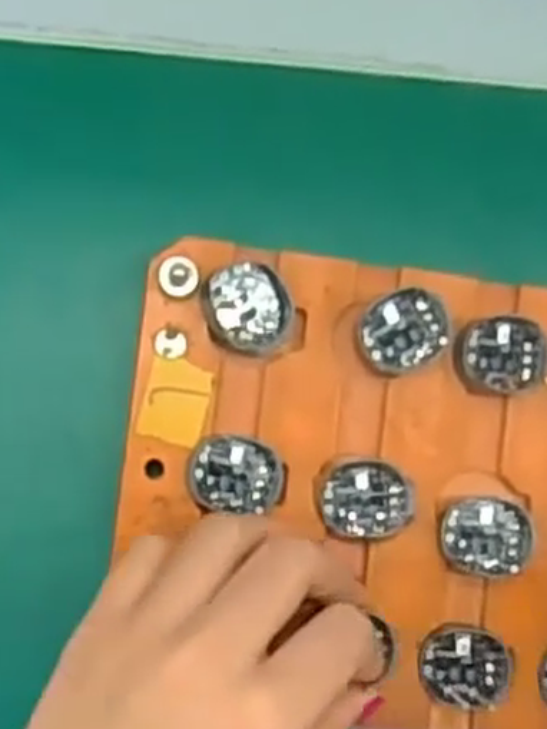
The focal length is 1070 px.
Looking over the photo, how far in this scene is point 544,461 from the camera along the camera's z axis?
349 mm

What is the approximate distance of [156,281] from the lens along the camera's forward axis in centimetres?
33.9

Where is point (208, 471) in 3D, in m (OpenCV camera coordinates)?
(-0.020, 0.033, 0.330)

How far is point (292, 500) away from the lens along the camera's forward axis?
0.34m

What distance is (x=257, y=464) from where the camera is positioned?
335 millimetres

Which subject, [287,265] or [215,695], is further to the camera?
[287,265]

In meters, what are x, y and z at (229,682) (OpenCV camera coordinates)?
(-0.011, 0.078, 0.258)

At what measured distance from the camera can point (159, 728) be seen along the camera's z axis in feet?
0.84

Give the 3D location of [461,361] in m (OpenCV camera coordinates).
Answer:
(0.060, -0.001, 0.344)

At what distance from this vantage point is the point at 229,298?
1.101 feet

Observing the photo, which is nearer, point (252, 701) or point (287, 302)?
point (252, 701)

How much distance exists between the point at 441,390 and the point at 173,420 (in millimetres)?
87

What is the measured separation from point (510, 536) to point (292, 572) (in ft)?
0.28

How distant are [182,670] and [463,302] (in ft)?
0.51

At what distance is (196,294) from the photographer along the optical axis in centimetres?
34.0

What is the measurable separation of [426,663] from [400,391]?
0.09 meters

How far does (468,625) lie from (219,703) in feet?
0.37

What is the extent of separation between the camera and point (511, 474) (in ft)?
1.15

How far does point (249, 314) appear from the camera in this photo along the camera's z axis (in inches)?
13.30

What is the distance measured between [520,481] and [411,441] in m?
0.04
